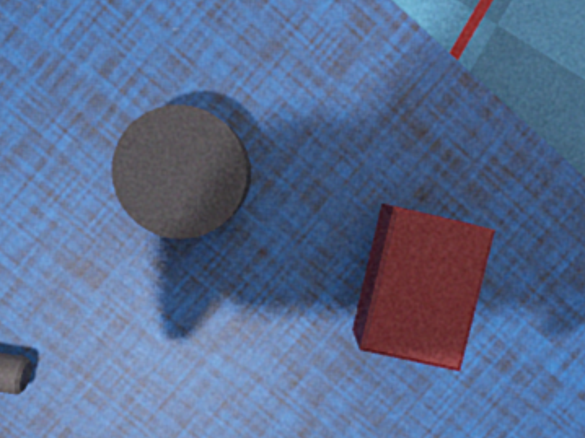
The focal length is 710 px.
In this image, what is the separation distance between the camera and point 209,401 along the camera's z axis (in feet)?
0.658

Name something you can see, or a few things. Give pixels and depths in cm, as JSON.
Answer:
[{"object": "cap", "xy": [180, 171], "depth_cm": 17.7}, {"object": "block", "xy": [421, 287], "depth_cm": 17.2}]

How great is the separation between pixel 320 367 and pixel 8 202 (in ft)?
0.317

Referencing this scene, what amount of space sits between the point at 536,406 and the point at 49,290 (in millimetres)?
142

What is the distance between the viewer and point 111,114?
196 millimetres

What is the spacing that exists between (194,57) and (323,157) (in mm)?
44

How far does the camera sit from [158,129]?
176mm

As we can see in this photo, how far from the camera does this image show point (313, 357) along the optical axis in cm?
20.0

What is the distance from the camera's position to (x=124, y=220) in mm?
198

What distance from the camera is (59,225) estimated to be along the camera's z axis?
0.198 meters

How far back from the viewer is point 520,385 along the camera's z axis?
0.200 metres

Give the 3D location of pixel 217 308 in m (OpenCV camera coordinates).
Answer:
(-0.021, 0.025, 0.199)

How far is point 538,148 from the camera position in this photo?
196mm

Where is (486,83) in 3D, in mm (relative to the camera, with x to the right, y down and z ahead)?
(54, -38, 197)
